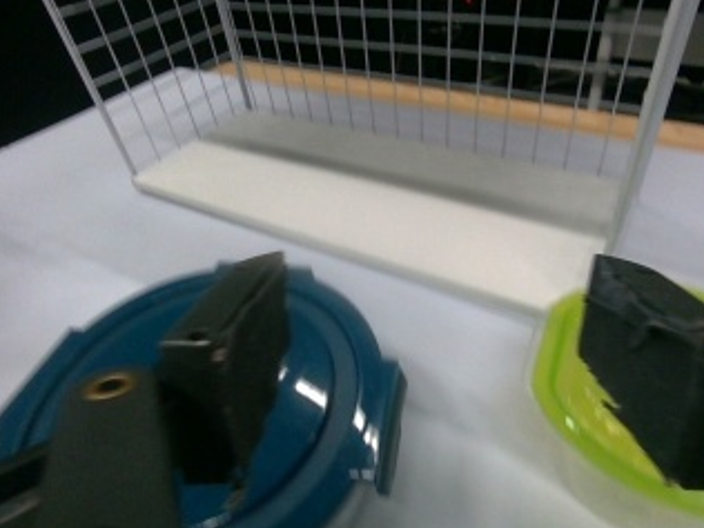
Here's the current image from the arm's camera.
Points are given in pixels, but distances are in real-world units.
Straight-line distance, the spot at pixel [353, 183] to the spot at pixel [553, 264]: 6.7 inches.
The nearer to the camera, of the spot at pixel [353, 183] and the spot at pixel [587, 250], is the spot at pixel [587, 250].
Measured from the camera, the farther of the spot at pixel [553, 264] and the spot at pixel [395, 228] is the spot at pixel [395, 228].
